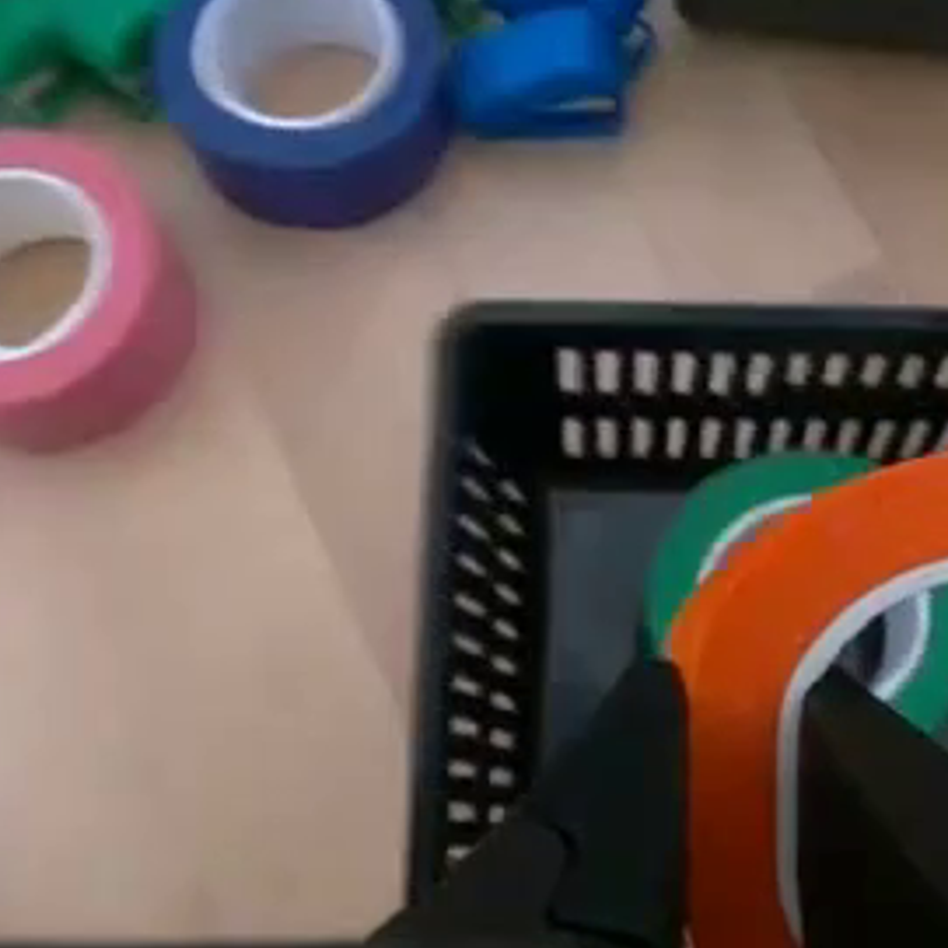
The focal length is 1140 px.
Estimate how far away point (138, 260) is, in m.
0.224
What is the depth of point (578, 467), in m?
0.233
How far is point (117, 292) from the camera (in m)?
0.222
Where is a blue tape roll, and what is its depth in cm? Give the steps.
Pixel: (313, 173)
Endpoints: (159, 80), (439, 80)
Size in the image = 439 - 159 = 280 px
Actual size ≈ 5.9 cm
Distance from the camera = focal length * actual size / size in the image = 1140 * 5.9 / 280 = 24.0 cm
